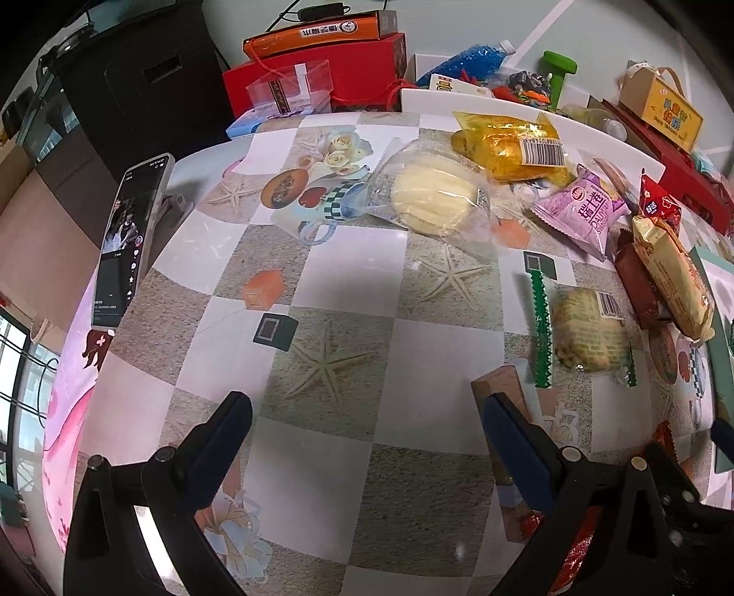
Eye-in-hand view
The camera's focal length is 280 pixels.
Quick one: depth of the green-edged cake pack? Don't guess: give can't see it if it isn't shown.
~4.5 inches
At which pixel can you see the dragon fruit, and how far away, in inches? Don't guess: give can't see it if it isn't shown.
can't see it
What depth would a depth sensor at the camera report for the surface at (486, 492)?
~4.2 inches
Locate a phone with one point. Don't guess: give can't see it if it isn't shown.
(128, 239)
